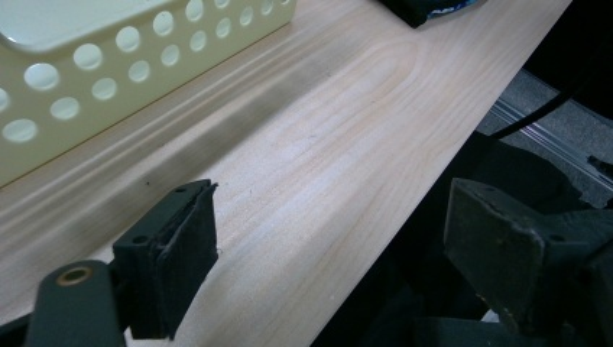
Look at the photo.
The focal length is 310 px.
the spot at pixel x=55, y=88 z distance from camera (centimetres):
10
the spot at pixel x=467, y=153 depth value (centimetres):
30
measured depth of the spot at pixel x=31, y=117 (centimetres):
10
the spot at pixel x=344, y=97 depth from viewpoint (centimetres):
17
closest between the spot at pixel x=428, y=285 and the spot at pixel x=310, y=151:
spot at pixel x=310, y=151
distance camera to the spot at pixel x=567, y=181 (centimetres):
30
